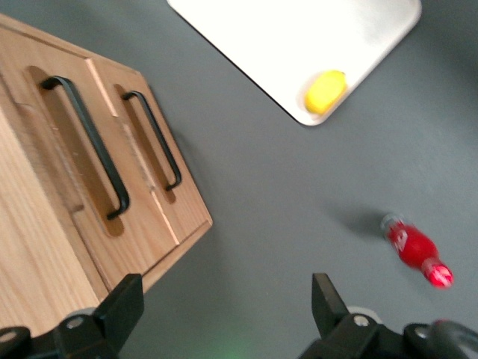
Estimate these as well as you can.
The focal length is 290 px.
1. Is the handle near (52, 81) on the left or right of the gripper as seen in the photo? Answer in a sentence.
Relative to my fingers, the handle near (52, 81) is on my left.
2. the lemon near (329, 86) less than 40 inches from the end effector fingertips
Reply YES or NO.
YES
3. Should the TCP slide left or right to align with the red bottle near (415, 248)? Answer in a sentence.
With the gripper as reference, the red bottle near (415, 248) sits to the right.
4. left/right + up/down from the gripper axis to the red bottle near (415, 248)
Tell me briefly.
Shift 25.7 centimeters right and 7.8 centimeters down.
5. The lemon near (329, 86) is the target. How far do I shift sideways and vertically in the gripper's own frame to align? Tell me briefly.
Move 15.0 centimeters right and 16.4 centimeters up.
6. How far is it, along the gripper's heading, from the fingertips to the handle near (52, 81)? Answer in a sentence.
Looking down the gripper's axis, the fingertips are behind the handle near (52, 81) by 17.3 centimeters.
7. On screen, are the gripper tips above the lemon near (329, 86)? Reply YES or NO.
NO.
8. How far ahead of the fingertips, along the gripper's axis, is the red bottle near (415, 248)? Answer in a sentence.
Along where the gripper points, the separation between its tips and the red bottle near (415, 248) is 24.8 centimeters.
